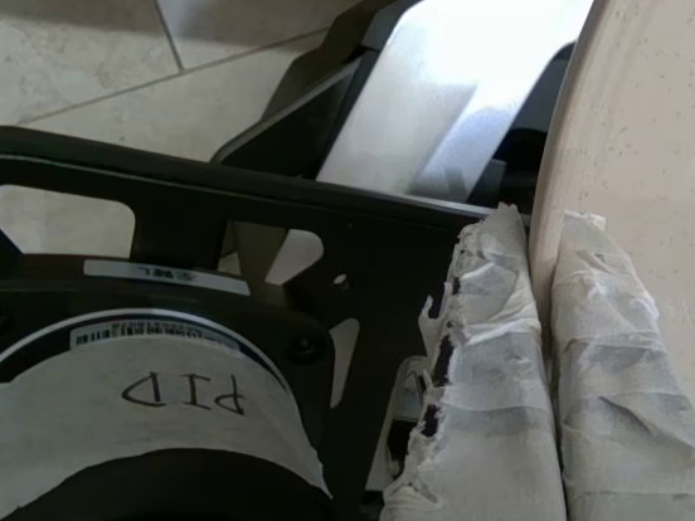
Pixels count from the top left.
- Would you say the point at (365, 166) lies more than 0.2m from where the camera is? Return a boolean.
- True
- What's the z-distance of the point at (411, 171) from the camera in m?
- 0.46m.
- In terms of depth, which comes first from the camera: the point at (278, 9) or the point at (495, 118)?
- The point at (495, 118).
